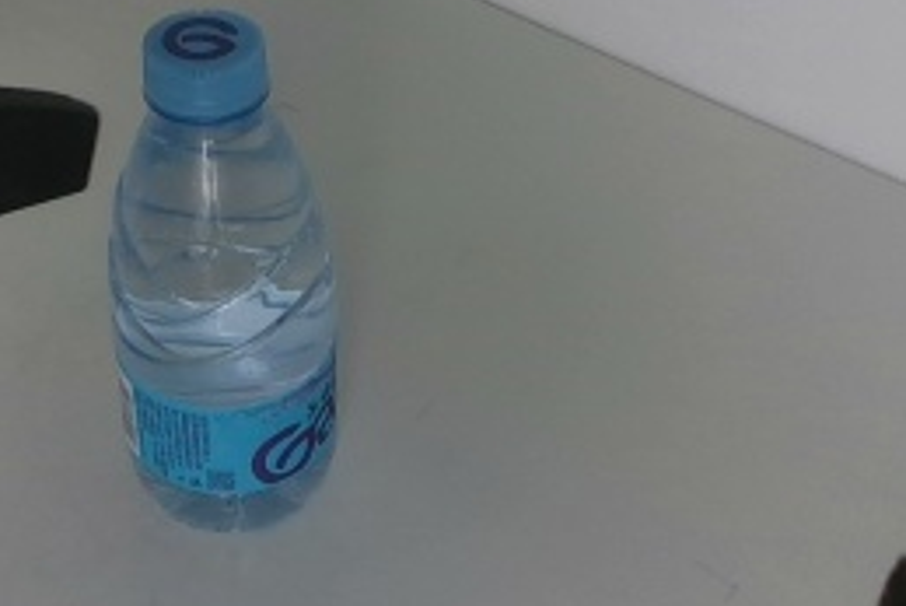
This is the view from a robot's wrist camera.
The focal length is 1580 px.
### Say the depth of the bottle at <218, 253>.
Its depth is about 422 millimeters.

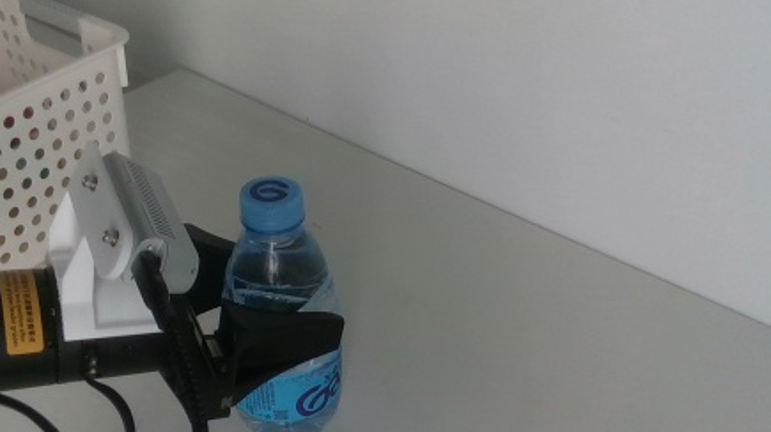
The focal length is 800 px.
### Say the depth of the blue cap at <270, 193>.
Its depth is about 408 millimeters.

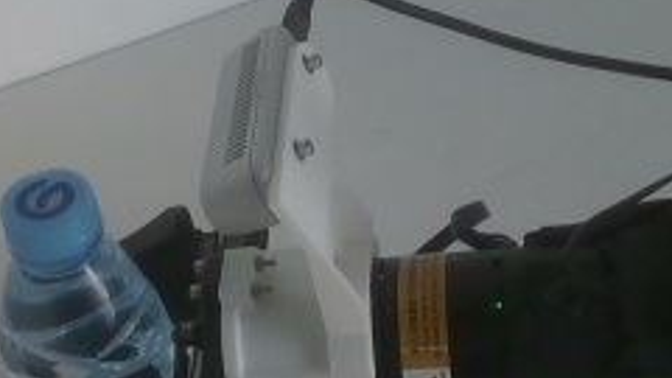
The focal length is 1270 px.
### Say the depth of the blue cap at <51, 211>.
Its depth is about 398 millimeters.

